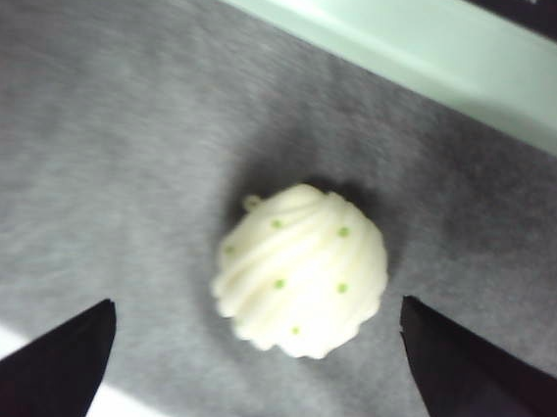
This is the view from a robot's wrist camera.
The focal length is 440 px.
the bun span across (cm): 6
the bun z-depth (cm): 14
